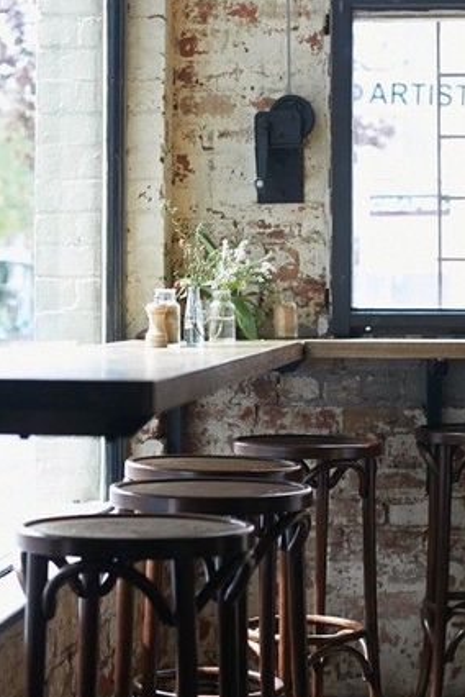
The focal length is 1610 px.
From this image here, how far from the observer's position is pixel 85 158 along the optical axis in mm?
5127

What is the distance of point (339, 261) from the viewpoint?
222 inches

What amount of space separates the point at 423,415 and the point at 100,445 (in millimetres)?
1250

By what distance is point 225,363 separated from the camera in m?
3.26

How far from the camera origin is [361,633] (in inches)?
186

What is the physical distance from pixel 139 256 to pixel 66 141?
0.60 meters

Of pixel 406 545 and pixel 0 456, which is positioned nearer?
pixel 0 456

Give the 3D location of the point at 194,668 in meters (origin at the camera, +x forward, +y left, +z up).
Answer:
(2.64, 0.06, -0.53)

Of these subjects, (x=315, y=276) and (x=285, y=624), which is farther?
(x=315, y=276)

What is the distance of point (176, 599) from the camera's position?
8.58ft

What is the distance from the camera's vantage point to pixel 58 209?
16.4 feet

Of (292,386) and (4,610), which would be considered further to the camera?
(292,386)

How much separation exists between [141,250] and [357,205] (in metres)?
0.81

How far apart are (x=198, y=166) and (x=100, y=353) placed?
2113 millimetres

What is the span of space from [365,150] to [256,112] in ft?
1.34

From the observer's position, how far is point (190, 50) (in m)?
5.71

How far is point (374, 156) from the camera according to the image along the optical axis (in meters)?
5.72

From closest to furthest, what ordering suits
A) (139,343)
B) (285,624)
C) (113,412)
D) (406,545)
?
(113,412) → (285,624) → (139,343) → (406,545)

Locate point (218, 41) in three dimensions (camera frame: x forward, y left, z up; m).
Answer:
(5.70, 0.05, 1.08)

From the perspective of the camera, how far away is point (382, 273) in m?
5.70

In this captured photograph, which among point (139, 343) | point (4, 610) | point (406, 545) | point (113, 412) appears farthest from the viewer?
point (406, 545)

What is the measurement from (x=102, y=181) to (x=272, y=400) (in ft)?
3.31

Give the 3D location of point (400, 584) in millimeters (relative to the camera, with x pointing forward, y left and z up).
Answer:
(5593, -583, -820)
